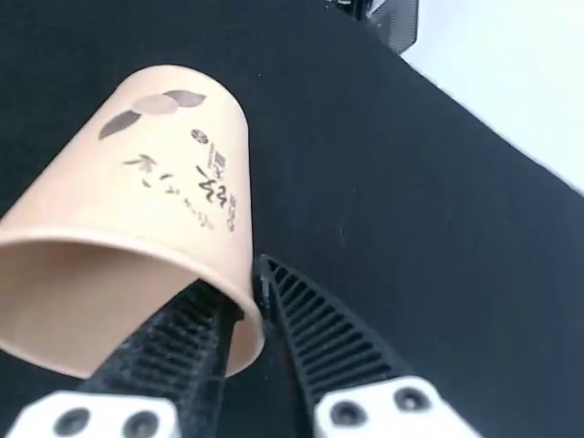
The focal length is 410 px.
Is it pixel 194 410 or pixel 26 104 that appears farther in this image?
pixel 26 104

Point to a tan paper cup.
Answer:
(155, 201)

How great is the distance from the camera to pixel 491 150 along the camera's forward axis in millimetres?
327

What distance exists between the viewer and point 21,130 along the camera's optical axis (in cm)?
16.7

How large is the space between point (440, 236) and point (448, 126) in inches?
3.52

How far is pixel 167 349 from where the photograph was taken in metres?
0.093

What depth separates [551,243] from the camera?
0.336 m

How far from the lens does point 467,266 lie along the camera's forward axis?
0.912ft

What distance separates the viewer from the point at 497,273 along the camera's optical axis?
11.51 inches

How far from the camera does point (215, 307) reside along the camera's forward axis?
0.351 feet

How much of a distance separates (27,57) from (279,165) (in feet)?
0.404

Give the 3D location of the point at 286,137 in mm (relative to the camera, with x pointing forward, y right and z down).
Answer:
(232, 0, -42)

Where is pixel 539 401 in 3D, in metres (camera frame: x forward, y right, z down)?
(0.274, 0.167, 0.125)

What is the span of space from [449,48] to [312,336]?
868 mm

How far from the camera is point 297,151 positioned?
233mm

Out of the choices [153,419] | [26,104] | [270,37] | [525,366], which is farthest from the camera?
[525,366]

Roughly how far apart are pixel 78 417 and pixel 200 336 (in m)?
0.030

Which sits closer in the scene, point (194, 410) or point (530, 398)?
point (194, 410)
